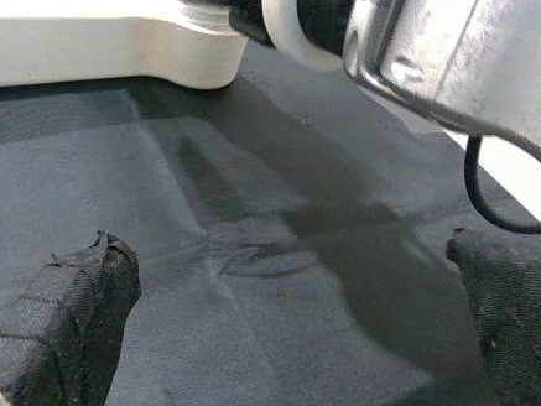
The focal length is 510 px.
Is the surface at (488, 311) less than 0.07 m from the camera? No.
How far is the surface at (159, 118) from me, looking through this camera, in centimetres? 27.7 cm.
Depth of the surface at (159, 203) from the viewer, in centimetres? 23.0 cm.
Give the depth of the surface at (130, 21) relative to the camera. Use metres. 0.265 m.
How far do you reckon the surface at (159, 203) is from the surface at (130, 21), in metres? 0.105 m.
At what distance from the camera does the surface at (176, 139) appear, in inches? 10.6 in.
